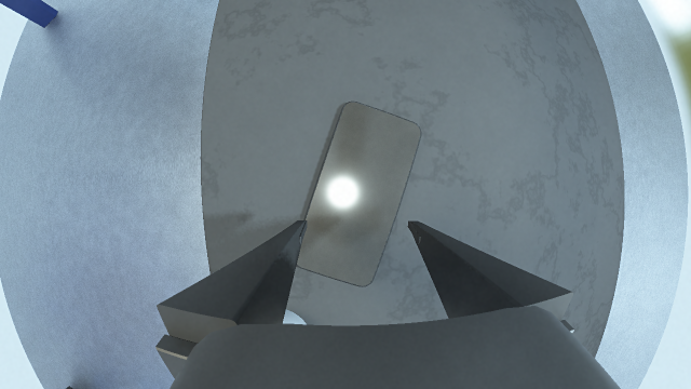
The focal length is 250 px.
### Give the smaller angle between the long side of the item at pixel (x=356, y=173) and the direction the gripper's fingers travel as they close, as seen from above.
72°

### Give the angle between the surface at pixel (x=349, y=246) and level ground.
0°

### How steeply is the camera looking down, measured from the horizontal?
88°

